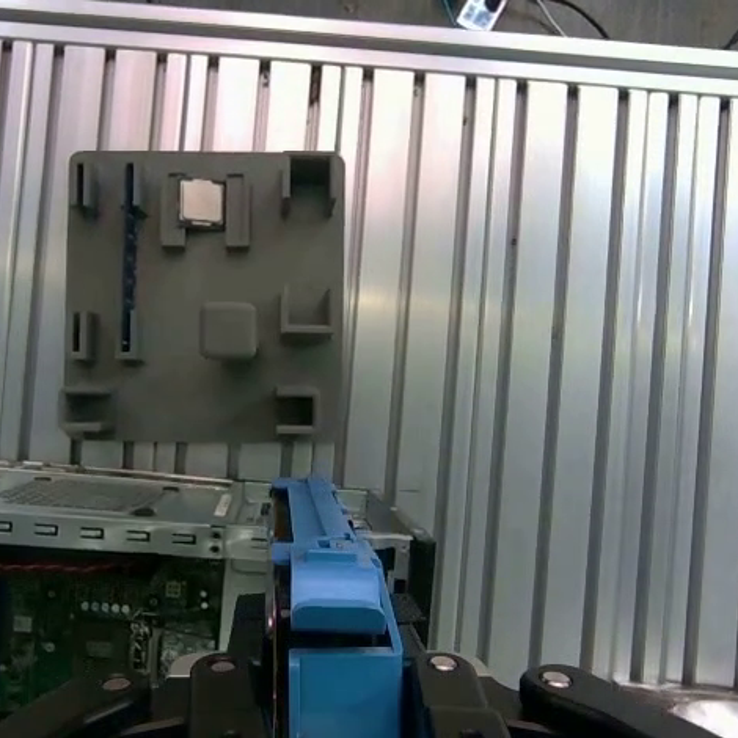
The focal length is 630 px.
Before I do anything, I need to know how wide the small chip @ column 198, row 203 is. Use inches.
1.2
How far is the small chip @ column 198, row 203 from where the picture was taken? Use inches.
18.0
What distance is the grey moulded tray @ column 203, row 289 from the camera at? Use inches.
18.3
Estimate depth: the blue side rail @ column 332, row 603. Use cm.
12.2
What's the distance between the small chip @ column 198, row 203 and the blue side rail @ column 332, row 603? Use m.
0.385
